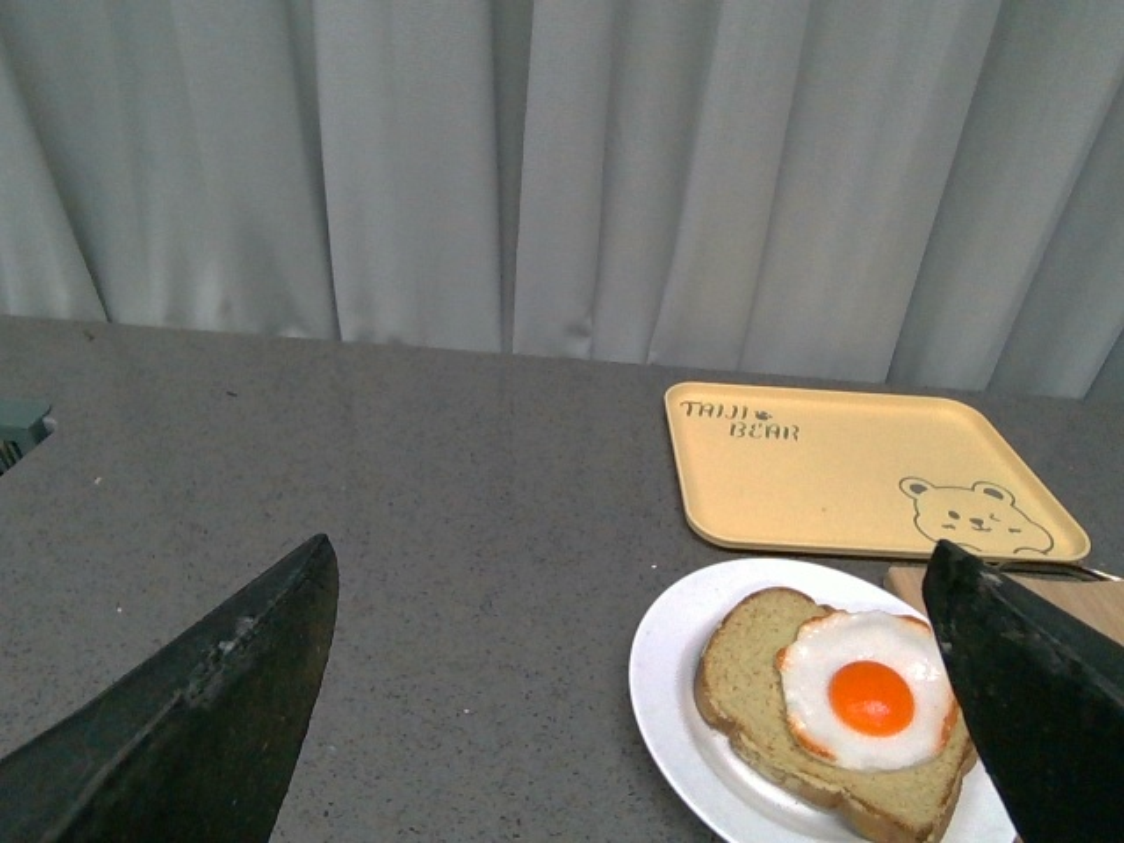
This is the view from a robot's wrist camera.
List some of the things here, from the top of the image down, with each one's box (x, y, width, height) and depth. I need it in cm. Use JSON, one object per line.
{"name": "gray curtain", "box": [0, 0, 1124, 400], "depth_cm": 63.0}
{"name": "yellow bear tray", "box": [666, 383, 425, 181], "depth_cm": 60.2}
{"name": "white plate", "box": [629, 558, 386, 285], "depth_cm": 34.7}
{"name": "brown wooden board", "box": [885, 566, 239, 79], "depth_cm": 47.5}
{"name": "bread slice", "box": [695, 587, 281, 256], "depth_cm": 36.0}
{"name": "fried egg", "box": [776, 611, 181, 160], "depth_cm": 33.9}

